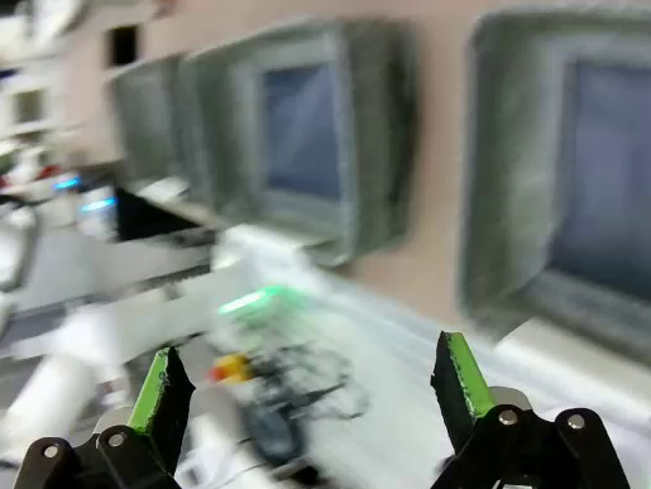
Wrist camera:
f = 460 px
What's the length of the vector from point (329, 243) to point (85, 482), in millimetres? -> 396
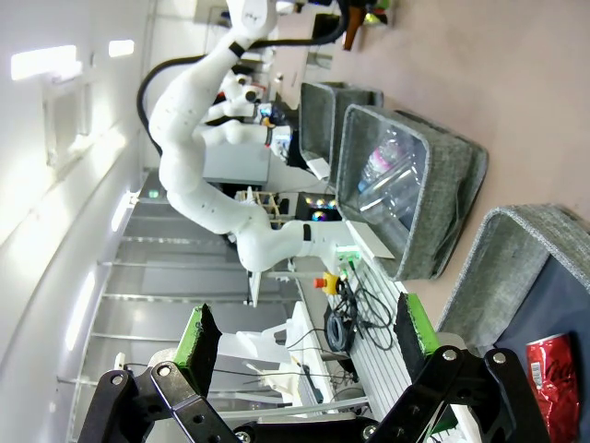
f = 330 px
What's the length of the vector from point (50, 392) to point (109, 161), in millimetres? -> 2783
